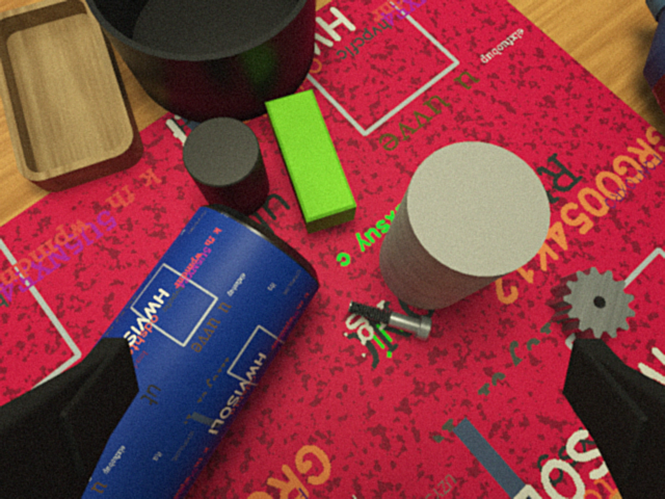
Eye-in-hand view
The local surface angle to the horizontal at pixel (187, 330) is 6°.
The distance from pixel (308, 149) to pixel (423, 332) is 11.1cm.
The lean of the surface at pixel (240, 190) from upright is 0°.
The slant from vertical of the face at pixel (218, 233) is 74°.
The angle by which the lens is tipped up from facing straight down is 16°.
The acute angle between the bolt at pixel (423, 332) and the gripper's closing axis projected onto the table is 17°.
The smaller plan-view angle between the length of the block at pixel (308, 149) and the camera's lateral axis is 71°.
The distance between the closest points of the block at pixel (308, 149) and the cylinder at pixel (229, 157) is 1.1cm.
